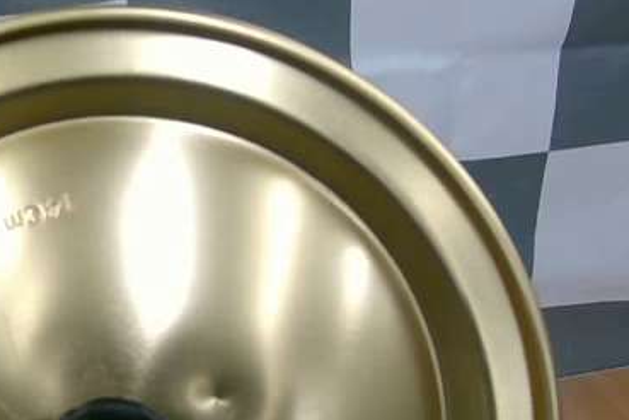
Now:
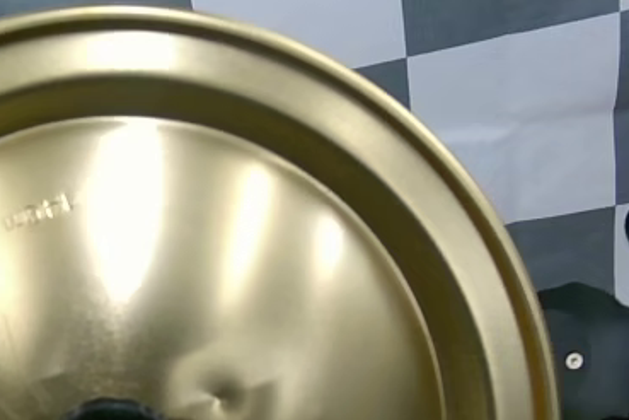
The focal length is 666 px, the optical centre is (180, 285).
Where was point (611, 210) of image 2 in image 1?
[544, 156]
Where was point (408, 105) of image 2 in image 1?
[347, 24]
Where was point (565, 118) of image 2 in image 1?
[512, 52]
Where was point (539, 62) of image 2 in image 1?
out of view
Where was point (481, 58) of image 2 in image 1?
out of view
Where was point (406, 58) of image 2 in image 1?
out of view
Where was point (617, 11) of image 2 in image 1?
out of view
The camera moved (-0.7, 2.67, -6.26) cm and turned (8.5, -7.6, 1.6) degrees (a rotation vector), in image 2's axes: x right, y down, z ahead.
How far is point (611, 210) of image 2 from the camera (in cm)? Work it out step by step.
Same point in image 1: (544, 156)
Lens distortion: small
With the camera's turn undone = (544, 156) rotated by (-8.5, 7.6, -1.6) degrees = (657, 238)
Shift in x = 657 - 611 = 46 px
Pixels from centre = 657 - 180 = 477 px
Depth = (focal length * move right - pixels from centre * move ahead) / shift = (666 * (-0.7) - 477 * (-6.26)) / 46 = (-466.2 - (-2986.02)) / 46 = 2519.82 / 46 = 54.8 cm
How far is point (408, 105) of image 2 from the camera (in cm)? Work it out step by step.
Same point in image 1: (347, 24)
Lens distortion: small
With the camera's turn undone = (347, 24) rotated by (-8.5, 7.6, -1.6) degrees = (428, 119)
Shift in x = 428 - 408 = 20 px
Pixels from centre = 428 - 180 = 248 px
Depth = (focal length * move right - pixels from centre * move ahead) / shift = (666 * (-0.7) - 248 * (-6.26)) / 20 = (-466.2 - (-1552.48)) / 20 = 1086.28 / 20 = 54.3 cm
